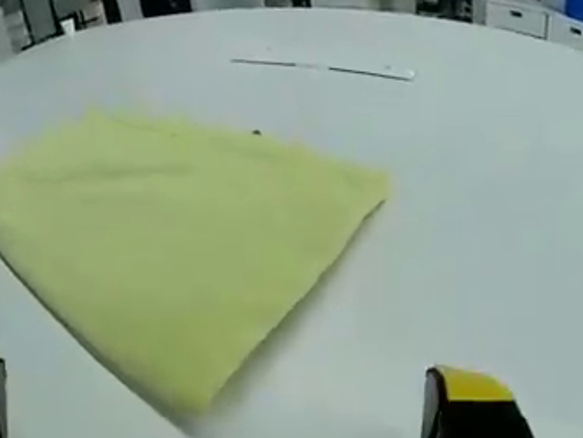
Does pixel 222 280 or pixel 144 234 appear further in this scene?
pixel 144 234

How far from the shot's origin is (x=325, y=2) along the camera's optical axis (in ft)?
6.649

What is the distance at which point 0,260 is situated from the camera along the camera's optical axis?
0.206 metres

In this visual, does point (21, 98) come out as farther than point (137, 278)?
Yes

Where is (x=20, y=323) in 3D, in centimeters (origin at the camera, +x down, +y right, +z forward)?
(6.5, -15.3, 16.5)

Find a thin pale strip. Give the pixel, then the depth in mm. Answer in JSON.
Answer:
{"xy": [322, 68], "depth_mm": 484}

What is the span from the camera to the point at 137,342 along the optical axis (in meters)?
0.159

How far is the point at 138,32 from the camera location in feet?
3.155

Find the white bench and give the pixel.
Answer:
(575,203)

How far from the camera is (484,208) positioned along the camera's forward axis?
23.5 centimetres

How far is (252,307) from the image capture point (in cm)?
17.7

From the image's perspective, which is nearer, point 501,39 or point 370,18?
point 501,39

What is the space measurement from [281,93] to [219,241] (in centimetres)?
25.6

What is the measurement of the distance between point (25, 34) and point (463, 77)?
627.5cm

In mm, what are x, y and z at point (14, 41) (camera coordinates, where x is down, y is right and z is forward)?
(-2815, -4185, 4034)

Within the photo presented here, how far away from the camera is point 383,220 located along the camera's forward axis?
23.1 centimetres

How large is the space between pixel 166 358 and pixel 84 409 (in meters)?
0.047

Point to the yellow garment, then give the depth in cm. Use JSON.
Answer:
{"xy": [173, 238], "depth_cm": 21.8}

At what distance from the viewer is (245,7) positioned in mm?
2658

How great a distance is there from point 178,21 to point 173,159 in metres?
0.957
